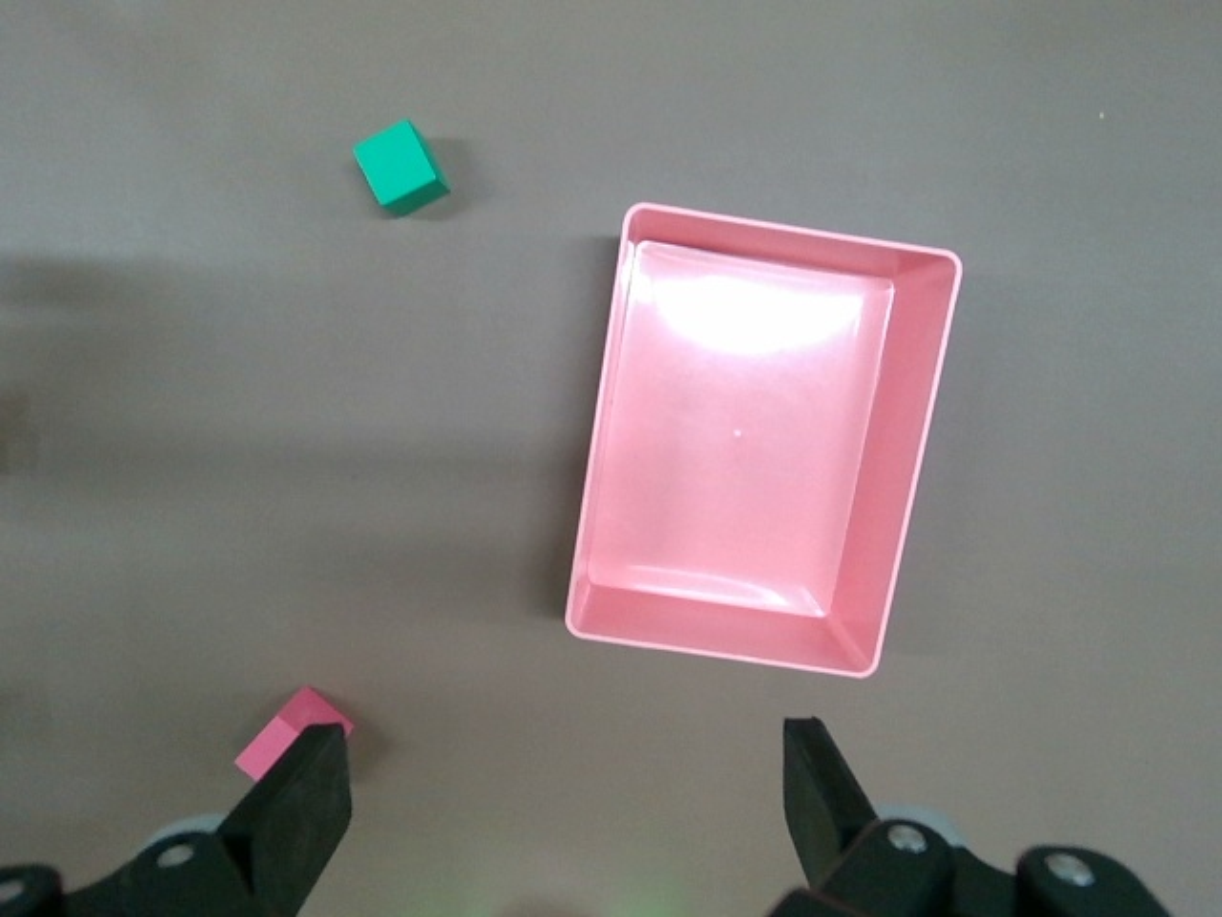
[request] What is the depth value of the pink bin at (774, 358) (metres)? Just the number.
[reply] 0.631
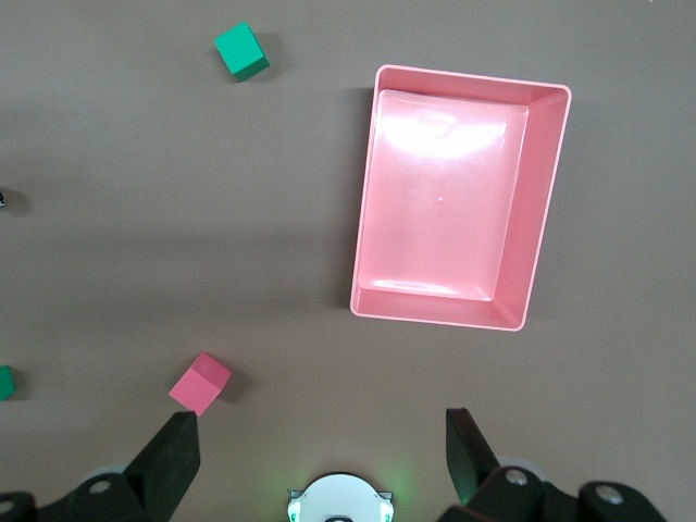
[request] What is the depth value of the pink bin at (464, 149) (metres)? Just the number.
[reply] 0.625
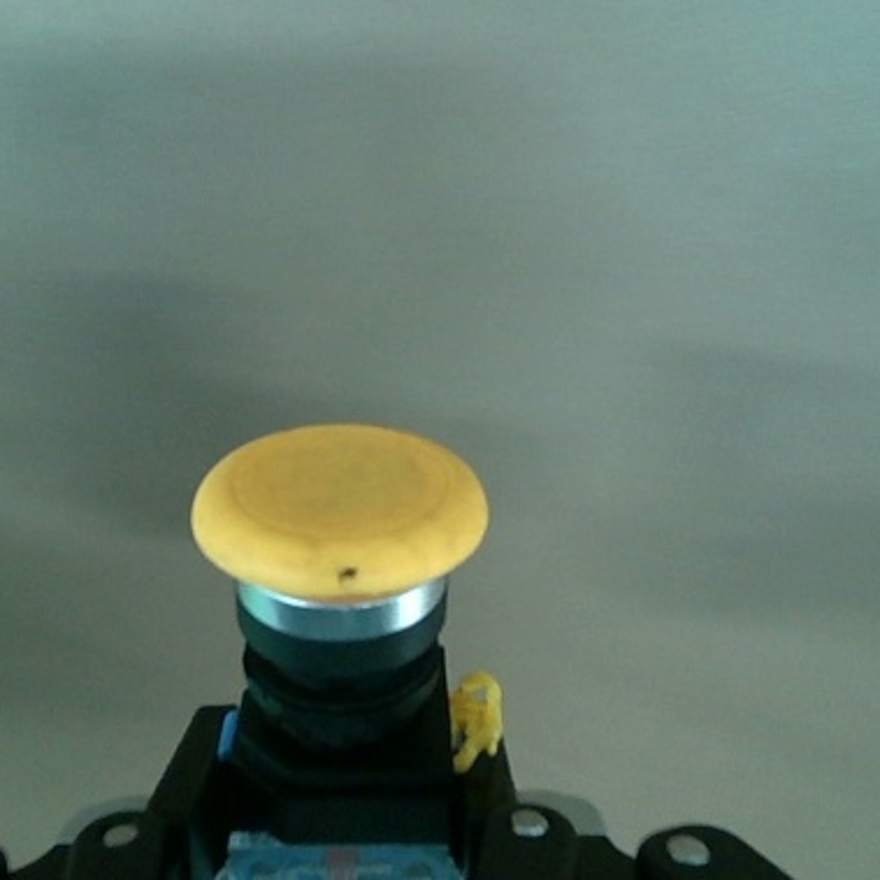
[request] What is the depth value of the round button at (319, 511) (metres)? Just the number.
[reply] 0.129
